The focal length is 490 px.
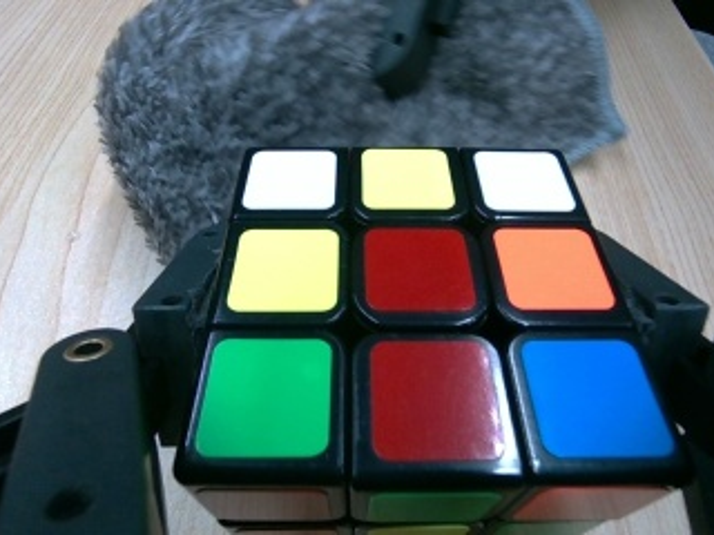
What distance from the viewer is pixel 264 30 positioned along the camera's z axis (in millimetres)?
111

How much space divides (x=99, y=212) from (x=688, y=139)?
0.691 ft

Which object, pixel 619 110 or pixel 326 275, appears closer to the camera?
pixel 326 275

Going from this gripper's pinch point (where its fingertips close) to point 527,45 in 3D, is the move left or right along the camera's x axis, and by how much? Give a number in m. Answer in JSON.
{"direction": "right", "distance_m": 0.039}

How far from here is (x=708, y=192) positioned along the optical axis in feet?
0.534

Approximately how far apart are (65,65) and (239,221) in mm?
185

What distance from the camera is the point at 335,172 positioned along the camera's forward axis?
0.256 feet

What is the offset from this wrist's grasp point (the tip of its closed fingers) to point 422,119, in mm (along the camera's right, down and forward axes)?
(7, -43, 23)

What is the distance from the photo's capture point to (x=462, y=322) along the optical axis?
0.061 meters

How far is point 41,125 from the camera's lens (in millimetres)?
181

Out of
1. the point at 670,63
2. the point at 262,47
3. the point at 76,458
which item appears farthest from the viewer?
the point at 670,63

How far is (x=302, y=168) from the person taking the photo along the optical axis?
0.079 meters

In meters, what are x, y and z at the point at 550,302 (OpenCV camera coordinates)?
(0.025, 0.004, 0.061)

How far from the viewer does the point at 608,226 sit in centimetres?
15.3

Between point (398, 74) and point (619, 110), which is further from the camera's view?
point (619, 110)

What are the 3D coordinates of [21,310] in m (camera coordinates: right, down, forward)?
(-0.093, 0.012, 0.135)

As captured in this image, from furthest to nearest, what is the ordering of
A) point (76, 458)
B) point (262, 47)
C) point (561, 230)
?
1. point (262, 47)
2. point (561, 230)
3. point (76, 458)

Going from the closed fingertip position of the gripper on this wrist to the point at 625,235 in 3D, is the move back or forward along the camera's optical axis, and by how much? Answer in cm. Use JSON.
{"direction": "forward", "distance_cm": 4.0}

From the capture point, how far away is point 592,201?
0.159 metres

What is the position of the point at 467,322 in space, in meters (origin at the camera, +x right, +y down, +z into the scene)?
(0.014, 0.007, 0.061)

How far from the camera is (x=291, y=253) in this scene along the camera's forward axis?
0.069 m

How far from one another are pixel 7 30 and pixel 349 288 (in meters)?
0.246

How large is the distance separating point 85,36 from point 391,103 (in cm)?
17.0

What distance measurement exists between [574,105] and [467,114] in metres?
0.041

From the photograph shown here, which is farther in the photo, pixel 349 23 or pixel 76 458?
pixel 349 23

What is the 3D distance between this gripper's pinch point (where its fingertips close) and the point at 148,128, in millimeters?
76

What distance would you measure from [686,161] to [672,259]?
5.0 cm
